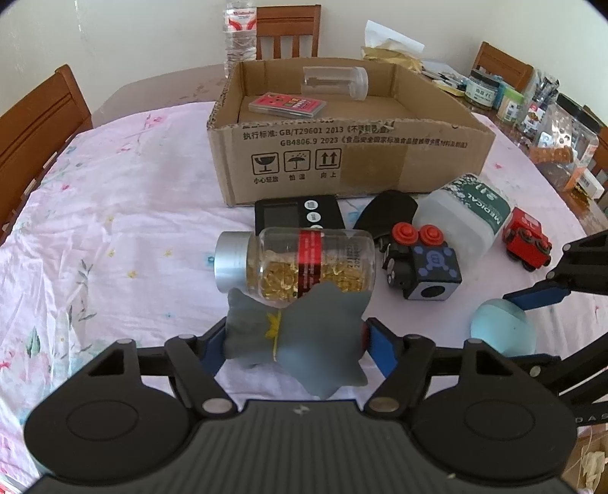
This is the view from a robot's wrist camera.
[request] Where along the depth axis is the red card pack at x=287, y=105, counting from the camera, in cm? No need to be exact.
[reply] The red card pack at x=287, y=105 sits about 32 centimetres away.
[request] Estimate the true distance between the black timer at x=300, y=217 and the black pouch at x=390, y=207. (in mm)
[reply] Close to 75 millimetres.
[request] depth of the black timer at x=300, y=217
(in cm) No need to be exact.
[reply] Looks like 22 centimetres.
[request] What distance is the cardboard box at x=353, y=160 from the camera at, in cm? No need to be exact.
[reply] It's roughly 21 centimetres from the lens.
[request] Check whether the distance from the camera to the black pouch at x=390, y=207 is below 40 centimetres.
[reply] yes
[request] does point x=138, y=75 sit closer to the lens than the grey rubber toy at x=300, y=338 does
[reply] no
